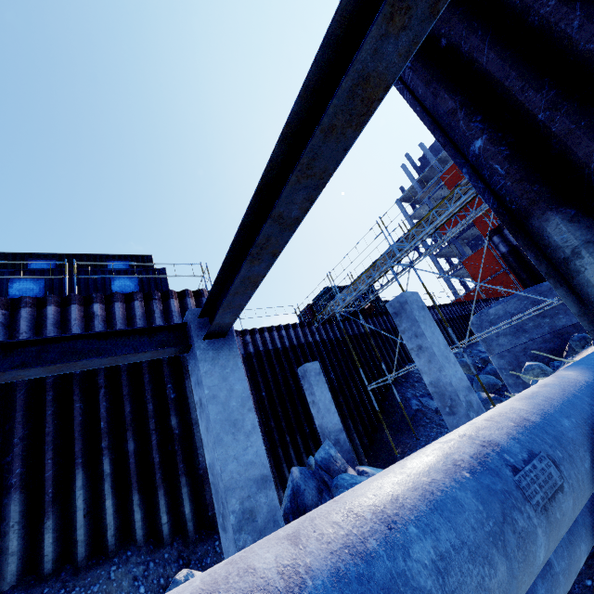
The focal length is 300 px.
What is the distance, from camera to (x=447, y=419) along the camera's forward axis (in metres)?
6.39

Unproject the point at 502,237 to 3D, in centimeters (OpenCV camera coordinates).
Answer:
(951, -277, 1374)

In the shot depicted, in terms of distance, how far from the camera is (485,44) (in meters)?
3.12

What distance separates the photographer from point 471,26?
3246 mm

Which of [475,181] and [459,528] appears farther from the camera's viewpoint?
[475,181]

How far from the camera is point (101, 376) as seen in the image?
7480 millimetres

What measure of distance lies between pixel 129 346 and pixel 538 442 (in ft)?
14.3

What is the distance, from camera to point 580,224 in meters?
2.64

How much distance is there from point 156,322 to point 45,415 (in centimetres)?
322

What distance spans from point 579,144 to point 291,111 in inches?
98.9

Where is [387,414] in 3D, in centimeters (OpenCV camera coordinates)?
(482, 625, 1582)

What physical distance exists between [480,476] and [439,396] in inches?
225

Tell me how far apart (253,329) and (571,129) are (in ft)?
44.2

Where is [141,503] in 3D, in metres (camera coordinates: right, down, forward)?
(-3.47, 4.61, 6.63)

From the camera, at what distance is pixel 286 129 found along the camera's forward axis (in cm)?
219

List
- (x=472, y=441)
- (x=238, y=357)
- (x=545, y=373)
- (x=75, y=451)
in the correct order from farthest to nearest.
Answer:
(x=545, y=373)
(x=75, y=451)
(x=238, y=357)
(x=472, y=441)

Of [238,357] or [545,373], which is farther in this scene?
[545,373]

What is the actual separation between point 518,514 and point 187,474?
777cm

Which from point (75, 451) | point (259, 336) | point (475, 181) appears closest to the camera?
point (475, 181)

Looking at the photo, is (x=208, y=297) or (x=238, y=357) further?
(x=238, y=357)

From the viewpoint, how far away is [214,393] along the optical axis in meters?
3.96

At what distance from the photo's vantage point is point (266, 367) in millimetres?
14148

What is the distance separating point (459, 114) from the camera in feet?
11.0
